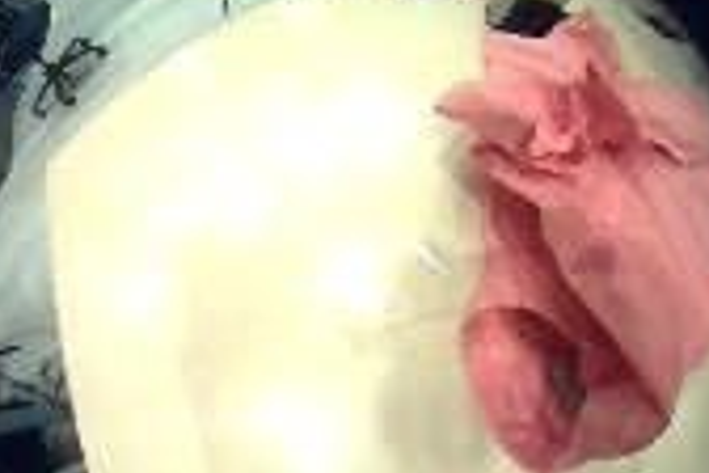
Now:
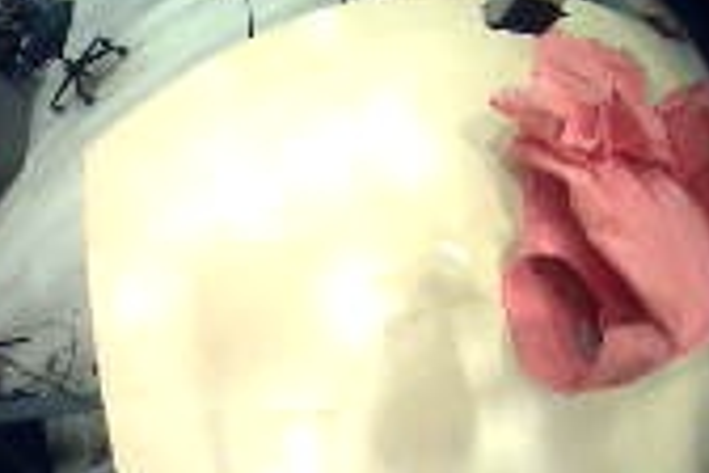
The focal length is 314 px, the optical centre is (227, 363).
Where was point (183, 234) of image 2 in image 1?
[149, 244]
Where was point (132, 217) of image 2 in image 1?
[100, 228]
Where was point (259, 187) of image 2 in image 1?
[224, 191]
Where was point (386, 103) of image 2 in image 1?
[356, 90]
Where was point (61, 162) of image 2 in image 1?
[45, 166]
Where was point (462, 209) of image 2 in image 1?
[443, 203]
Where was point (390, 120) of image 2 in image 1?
[361, 108]
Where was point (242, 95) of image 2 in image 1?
[205, 92]
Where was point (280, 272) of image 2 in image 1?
[248, 282]
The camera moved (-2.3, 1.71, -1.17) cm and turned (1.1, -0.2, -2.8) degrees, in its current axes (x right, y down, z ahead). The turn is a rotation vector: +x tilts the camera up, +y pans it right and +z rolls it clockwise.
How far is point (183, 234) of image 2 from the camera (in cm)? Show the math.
Match in image 1: (149, 244)
Lens distortion: small
Corrected for the turn = (149, 244) rotated by (-1.1, 0.2, 2.8) degrees = (156, 247)
Disparity in x = 156 - 183 = -27 px
Pixels from centre = 156 - 227 = -71 px
Depth = (focal length * move right - pixels from centre * move ahead) / disparity = (314 * (-2.3) - (-71) * (-1.17)) / (-27) = (-722.2 - 83.07) / (-27) = -805.27 / (-27) = 29.8 cm
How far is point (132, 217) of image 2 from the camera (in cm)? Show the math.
Match in image 1: (100, 228)
Lens distortion: too large to triangulate
Depth by eye ~ 32.6 cm
